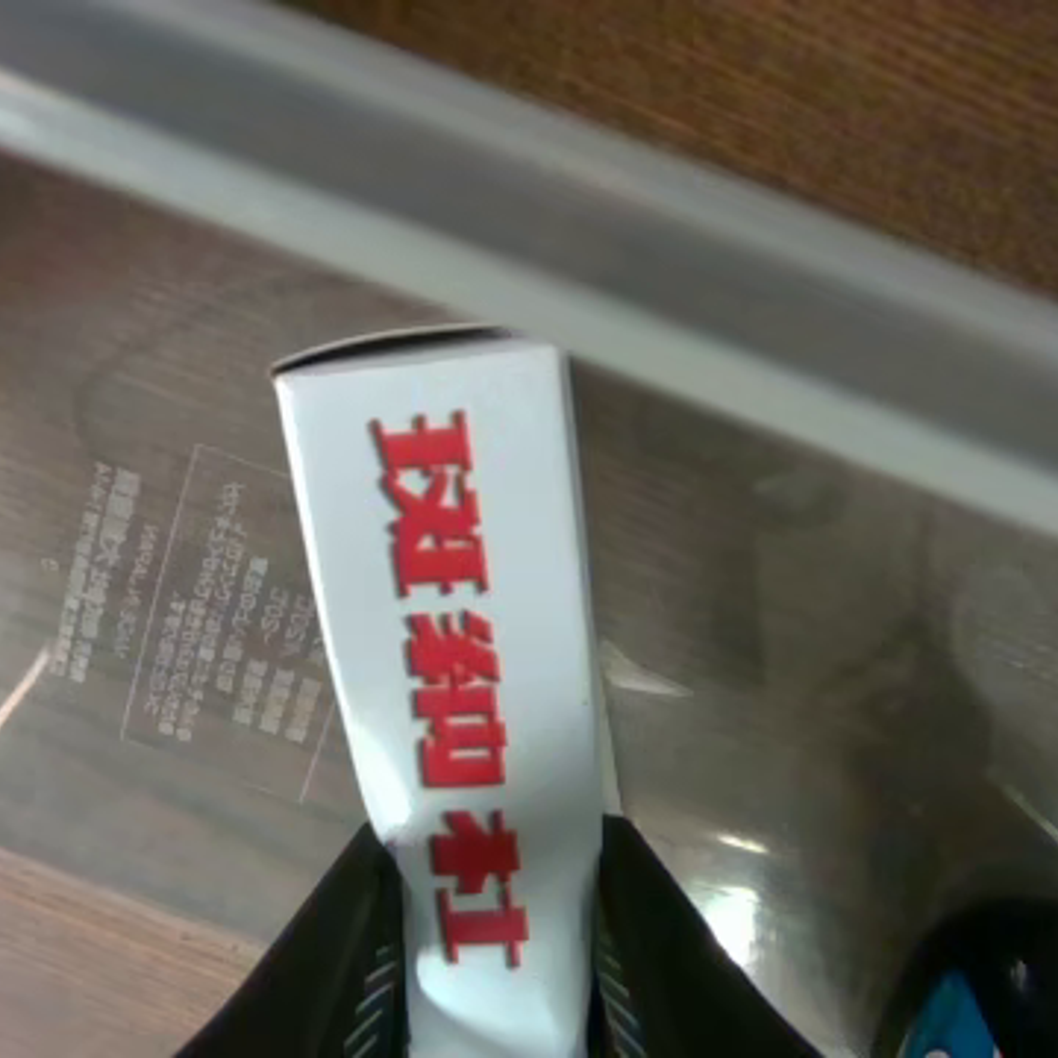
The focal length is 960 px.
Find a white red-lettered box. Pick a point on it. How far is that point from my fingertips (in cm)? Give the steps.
Where the fingertips would meet: at (499, 868), depth ≈ 9.5 cm
White red-lettered box: at (430, 409), depth ≈ 7.6 cm
Forward = object depth - fingertip depth = 7.6 - 9.5 = -1.9 cm
Right of the fingertips ≈ -0.5 cm
Down from the fingertips ≈ -4.3 cm
Straight-line distance = √(forward² + right² + down²) = √((-1.9)² + (-0.5)² + (-4.3)²) = 4.7 cm
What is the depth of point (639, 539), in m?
0.131
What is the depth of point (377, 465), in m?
0.077
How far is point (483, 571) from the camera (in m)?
0.079
